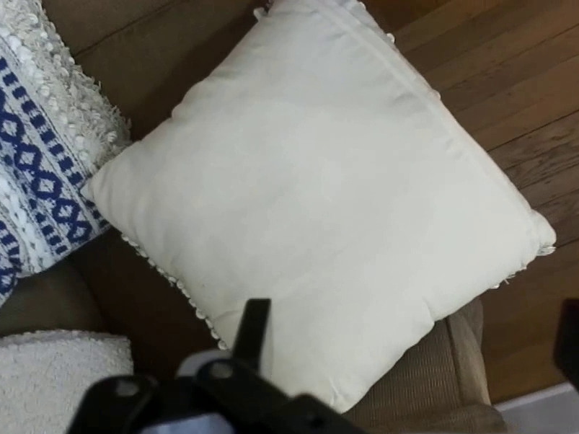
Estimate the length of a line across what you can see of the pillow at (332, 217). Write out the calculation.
Actual size ≈ 41.5 cm
Edge pixels: (203, 81), (433, 322)
Apparent size = √((433 − 203)² + (322 − 81)²) = 333 px
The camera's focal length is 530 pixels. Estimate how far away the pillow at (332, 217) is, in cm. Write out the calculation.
Depth = focal length × actual size / apparent size = 530 × 41.5 / 333 = 66.1 cm
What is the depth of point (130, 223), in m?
0.69
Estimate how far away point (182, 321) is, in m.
0.87
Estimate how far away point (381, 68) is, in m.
0.62
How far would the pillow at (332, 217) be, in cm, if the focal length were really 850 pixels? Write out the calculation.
Depth = focal length × actual size / apparent size = 850 × 41.5 / 333 = 105.9 cm
